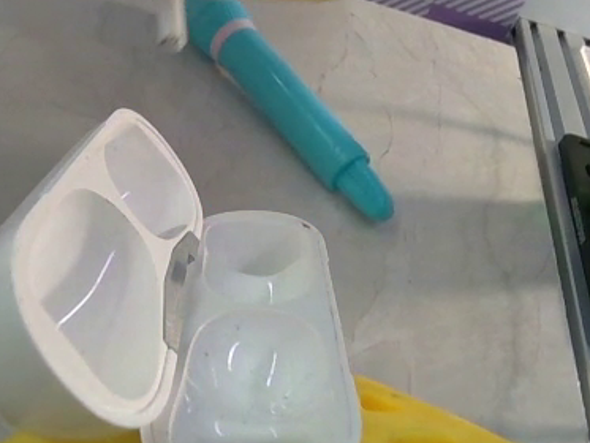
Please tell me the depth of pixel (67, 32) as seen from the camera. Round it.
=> 0.43 metres
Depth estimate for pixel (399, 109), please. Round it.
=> 0.48 metres
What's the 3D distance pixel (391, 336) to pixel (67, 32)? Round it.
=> 0.31 metres
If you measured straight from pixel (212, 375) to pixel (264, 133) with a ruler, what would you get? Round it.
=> 0.36 metres
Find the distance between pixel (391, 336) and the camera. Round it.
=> 0.33 metres
